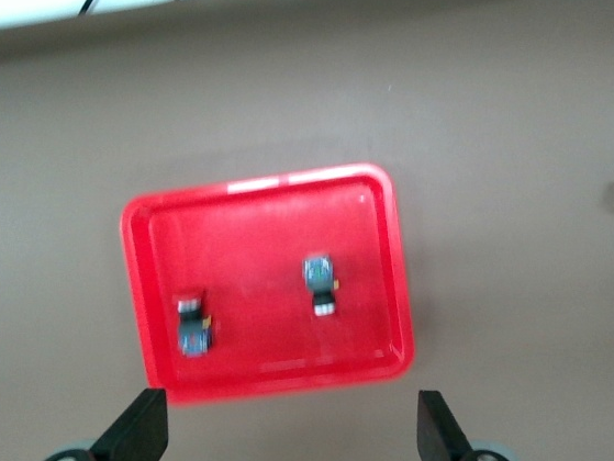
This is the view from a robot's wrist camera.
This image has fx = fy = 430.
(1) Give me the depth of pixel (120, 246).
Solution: Approx. 0.550 meters.
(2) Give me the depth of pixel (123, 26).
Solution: Approx. 0.533 meters.
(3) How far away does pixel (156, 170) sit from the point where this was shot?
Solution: Approx. 0.541 meters.
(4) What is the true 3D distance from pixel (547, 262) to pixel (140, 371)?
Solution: Approx. 0.539 meters.
